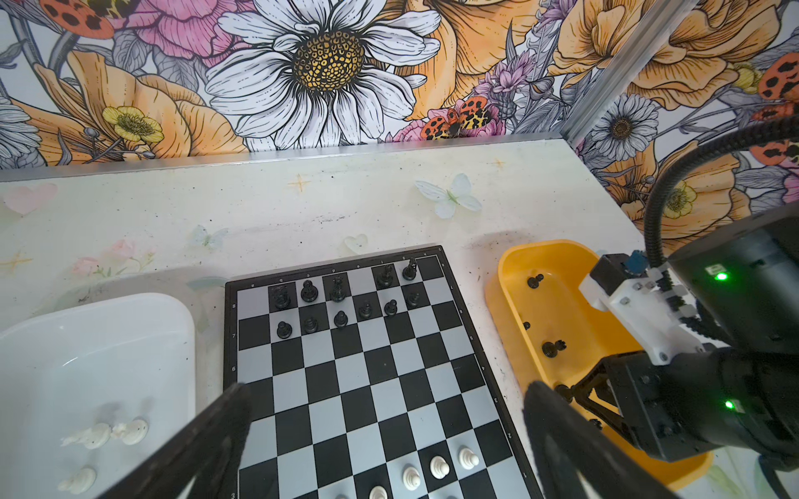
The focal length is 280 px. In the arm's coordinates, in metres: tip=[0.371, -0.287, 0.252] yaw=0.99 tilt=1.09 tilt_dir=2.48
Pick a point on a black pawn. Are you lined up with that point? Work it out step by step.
Black pawn: pixel (309, 293)
Spot straight below the gripper: (350, 437)
Offset right in the image ~ -0.058 m
Offset up in the image ~ 0.133 m
Image right, in the arm's axes = (cos(yaw), sin(yaw)) = (cos(0.99), sin(0.99)) = (0.549, 0.836)
Image up, in the arm's axes = (-sin(yaw), cos(yaw)) = (-0.836, 0.549)
Move = offset right * image right + offset up * image up = -0.058 * (0.549, 0.836) + 0.133 * (-0.836, 0.549) = (-0.143, 0.025) m
Target = tip + move = (0.371, -0.287) + (-0.143, 0.025) = (0.228, -0.262) m
Distance to move = sqrt((-0.143)**2 + 0.025**2) = 0.145 m
Lined up (within 0.02 m)? 0.145 >= 0.02, so no
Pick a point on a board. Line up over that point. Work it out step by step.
Board: pixel (378, 394)
Spot straight below the gripper: (350, 437)
Offset right in the image ~ 0.027 m
Offset up in the image ~ 0.036 m
Image right, in the arm's axes = (cos(yaw), sin(yaw)) = (cos(0.99), sin(0.99)) = (0.549, 0.836)
Image up, in the arm's axes = (-sin(yaw), cos(yaw)) = (-0.836, 0.549)
Move = offset right * image right + offset up * image up = 0.027 * (0.549, 0.836) + 0.036 * (-0.836, 0.549) = (-0.015, 0.042) m
Target = tip + move = (0.371, -0.287) + (-0.015, 0.042) = (0.356, -0.245) m
Distance to move = sqrt((-0.015)**2 + 0.042**2) = 0.045 m
Lined up before moving (within 0.02 m)? 0.045 >= 0.02, so no
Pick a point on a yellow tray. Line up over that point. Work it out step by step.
Yellow tray: pixel (559, 314)
Spot straight below the gripper: (350, 437)
Offset right in the image ~ 0.281 m
Offset up in the image ~ 0.134 m
Image right, in the arm's axes = (cos(yaw), sin(yaw)) = (cos(0.99), sin(0.99)) = (0.549, 0.836)
Image up, in the arm's axes = (-sin(yaw), cos(yaw)) = (-0.836, 0.549)
Move = offset right * image right + offset up * image up = 0.281 * (0.549, 0.836) + 0.134 * (-0.836, 0.549) = (0.042, 0.308) m
Target = tip + move = (0.371, -0.287) + (0.042, 0.308) = (0.413, 0.021) m
Distance to move = sqrt(0.042**2 + 0.308**2) = 0.311 m
Lined up before moving (within 0.02 m)? 0.311 >= 0.02, so no
